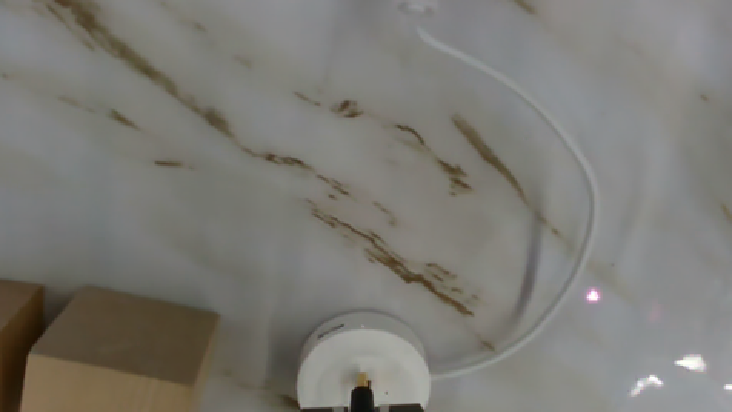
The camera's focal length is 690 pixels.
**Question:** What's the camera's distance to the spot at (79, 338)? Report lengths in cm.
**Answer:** 26.6

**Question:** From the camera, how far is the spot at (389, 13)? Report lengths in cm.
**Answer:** 27.3

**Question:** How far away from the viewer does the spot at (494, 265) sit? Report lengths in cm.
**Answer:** 30.9

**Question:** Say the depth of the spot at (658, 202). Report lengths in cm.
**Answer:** 30.2

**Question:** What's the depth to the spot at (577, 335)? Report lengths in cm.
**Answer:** 32.2

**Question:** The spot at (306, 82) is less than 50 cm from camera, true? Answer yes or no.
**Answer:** yes

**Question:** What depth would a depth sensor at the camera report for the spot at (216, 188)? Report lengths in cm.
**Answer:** 29.2

